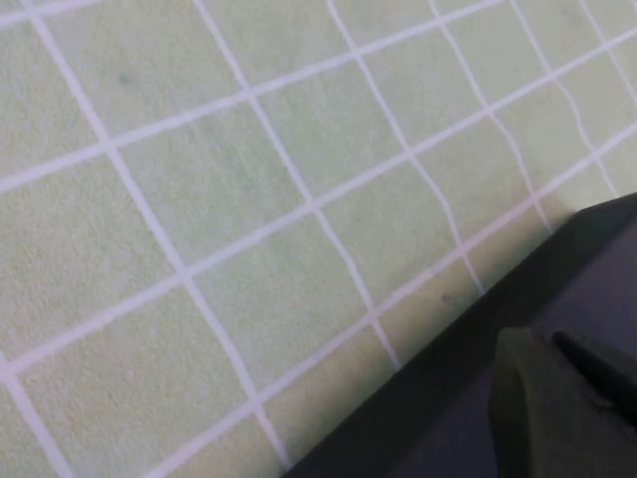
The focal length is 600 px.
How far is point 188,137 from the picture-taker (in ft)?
0.569

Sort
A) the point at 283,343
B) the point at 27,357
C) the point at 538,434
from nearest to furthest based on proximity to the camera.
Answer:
the point at 538,434, the point at 27,357, the point at 283,343

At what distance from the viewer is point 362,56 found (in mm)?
213

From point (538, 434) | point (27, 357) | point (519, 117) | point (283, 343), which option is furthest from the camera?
point (519, 117)

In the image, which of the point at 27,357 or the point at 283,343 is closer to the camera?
the point at 27,357

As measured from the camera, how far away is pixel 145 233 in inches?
6.34

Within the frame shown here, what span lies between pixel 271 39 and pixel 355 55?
0.107 feet

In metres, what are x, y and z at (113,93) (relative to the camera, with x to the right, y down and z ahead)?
(-0.055, -0.042, 0.166)

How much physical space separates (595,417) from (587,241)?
140 millimetres

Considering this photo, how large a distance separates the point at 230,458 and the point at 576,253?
0.439ft

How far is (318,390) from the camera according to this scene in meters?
0.175

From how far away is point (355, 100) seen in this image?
0.207m

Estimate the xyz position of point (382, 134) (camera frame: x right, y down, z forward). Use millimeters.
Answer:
(24, -39, 209)

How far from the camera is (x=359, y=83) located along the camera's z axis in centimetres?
20.9

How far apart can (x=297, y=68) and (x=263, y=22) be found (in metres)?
0.018

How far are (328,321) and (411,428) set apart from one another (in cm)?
4.1

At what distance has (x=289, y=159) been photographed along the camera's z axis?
0.188m

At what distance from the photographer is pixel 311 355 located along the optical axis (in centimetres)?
17.6

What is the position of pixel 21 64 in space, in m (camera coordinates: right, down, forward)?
(-0.075, -0.047, 0.155)

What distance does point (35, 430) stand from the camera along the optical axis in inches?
5.41

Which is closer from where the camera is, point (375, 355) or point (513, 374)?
point (513, 374)

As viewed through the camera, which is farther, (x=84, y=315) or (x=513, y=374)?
(x=84, y=315)
